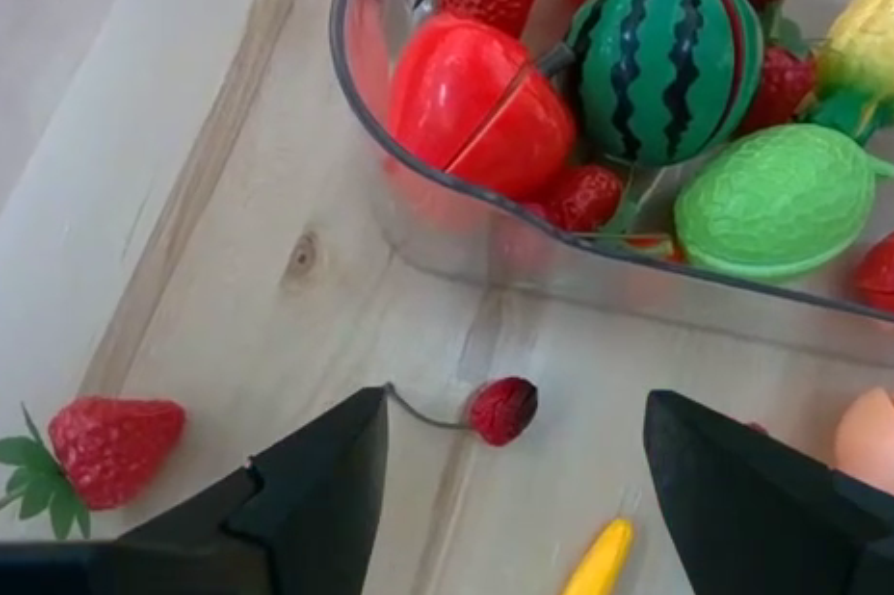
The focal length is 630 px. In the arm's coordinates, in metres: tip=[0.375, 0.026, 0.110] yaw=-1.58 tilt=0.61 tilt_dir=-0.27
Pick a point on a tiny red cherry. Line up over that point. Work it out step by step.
Tiny red cherry: pixel (501, 411)
Going straight down, the gripper lands at: (439, 435)
Error right in the image: about 0.018 m
Error up in the image: about 0.007 m
Image right, in the arm's axes = (cos(yaw), sin(yaw)) = (cos(-1.58), sin(-1.58)) = (-0.009, -1.000)
Image up, in the arm's axes = (-sin(yaw), cos(yaw)) = (1.000, -0.009)
Move = error right * image right + error up * image up = 0.018 * (-0.009, -1.000) + 0.007 * (1.000, -0.009) = (0.007, -0.018) m
Goal = tip + move = (0.375, 0.026) + (0.007, -0.018) = (0.382, 0.008) m
Distance to move = sqrt(0.007^2 + (-0.018)^2) = 0.019 m
Lined up already (within 0.02 m)? 0.019 < 0.02, so yes
